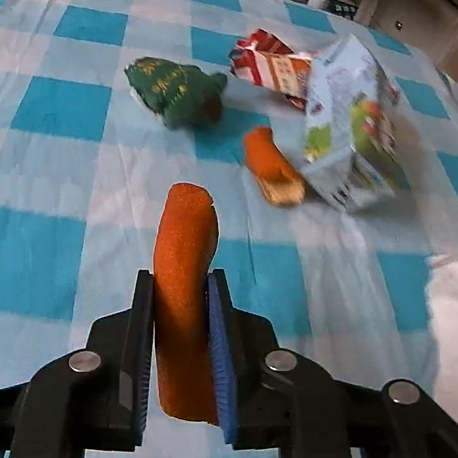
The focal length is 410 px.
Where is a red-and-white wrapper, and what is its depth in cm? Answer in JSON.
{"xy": [267, 61], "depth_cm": 28.1}
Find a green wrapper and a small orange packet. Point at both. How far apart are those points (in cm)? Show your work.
Green wrapper: pixel (178, 88), depth ~ 24.2 cm
Small orange packet: pixel (270, 163), depth ~ 23.0 cm
Gap across the image ~ 7.0 cm
Depth gap = 24.2 - 23.0 = 1.2 cm
Total distance = sqrt(gap across the image**2 + depth gap**2) = sqrt(7.0**2 + 1.2**2) = 7.1 cm
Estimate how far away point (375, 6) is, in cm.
105.4
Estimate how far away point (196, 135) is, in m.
0.251
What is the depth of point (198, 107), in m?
0.240
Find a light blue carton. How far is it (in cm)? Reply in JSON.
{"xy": [352, 124], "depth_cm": 21.4}
